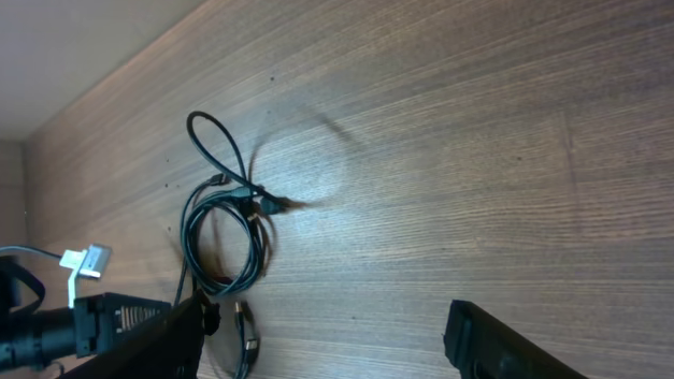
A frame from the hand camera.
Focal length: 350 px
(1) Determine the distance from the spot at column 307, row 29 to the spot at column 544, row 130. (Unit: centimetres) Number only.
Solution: 26.5
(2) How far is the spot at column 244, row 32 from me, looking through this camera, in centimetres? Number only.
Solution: 44.5
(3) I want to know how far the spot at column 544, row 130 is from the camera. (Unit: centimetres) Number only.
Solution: 27.2
